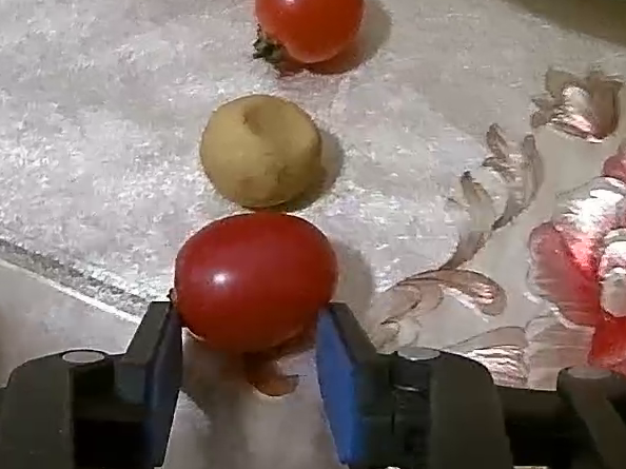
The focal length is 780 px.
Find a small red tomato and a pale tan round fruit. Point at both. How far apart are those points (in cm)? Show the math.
Small red tomato: at (255, 276), depth ≈ 13.8 cm
Pale tan round fruit: at (261, 148), depth ≈ 17.8 cm
Gap in the image plane ≈ 2.2 cm
Depth gap = 17.8 − 13.8 = 4.0 cm
Distance = √(gap in the image plane² + depth gap²) = √(2.2² + 4.0²) = 4.6 cm
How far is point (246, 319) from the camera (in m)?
0.14
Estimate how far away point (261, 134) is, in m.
0.18
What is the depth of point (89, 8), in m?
0.24
